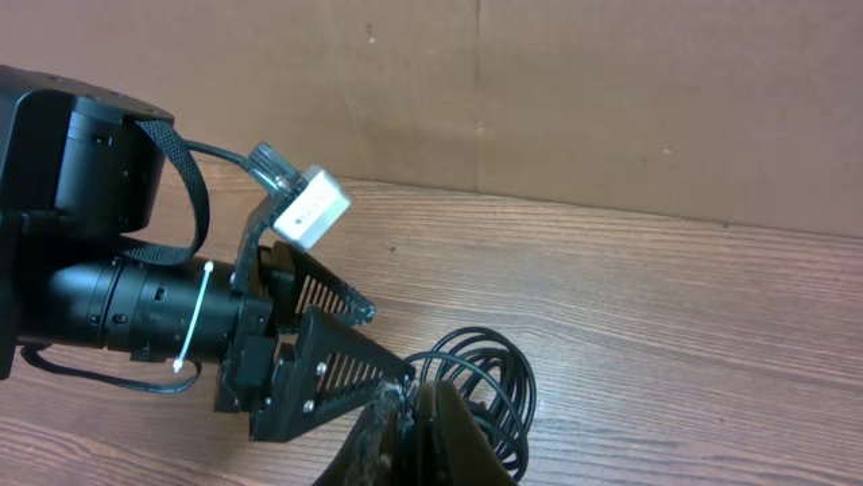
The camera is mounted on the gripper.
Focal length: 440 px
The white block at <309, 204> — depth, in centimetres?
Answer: Approx. 23.2 cm.
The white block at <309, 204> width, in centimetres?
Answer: Approx. 2.3 cm.
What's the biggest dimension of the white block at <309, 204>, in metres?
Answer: Approx. 0.041 m.
